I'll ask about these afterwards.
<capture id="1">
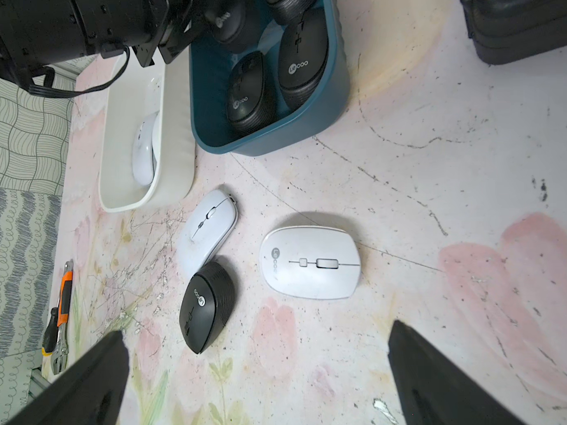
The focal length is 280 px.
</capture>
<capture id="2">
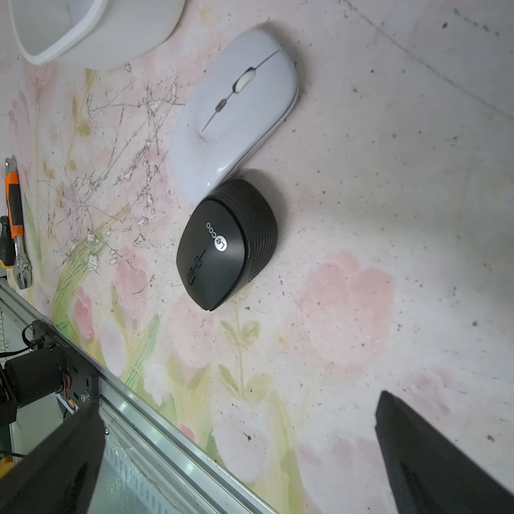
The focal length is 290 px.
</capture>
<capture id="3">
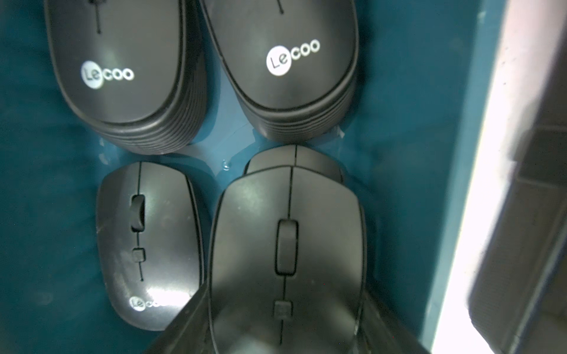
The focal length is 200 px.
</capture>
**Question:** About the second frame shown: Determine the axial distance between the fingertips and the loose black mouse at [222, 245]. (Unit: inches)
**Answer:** 4.0 inches.

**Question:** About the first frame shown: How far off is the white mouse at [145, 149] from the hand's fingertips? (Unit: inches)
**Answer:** 15.2 inches.

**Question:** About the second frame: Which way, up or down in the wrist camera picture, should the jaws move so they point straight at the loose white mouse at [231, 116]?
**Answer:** Up.

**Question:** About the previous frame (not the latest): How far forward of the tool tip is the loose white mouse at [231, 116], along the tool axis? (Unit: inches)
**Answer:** 4.8 inches.

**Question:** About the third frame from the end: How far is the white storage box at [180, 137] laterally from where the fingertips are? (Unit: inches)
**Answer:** 4.0 inches left.

